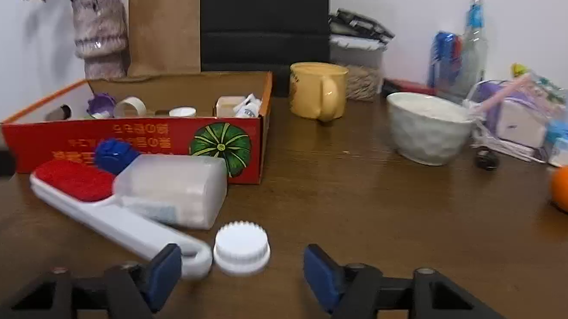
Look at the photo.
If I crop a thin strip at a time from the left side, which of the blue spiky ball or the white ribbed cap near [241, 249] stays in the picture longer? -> the white ribbed cap
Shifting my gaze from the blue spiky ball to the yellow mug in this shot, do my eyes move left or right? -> right
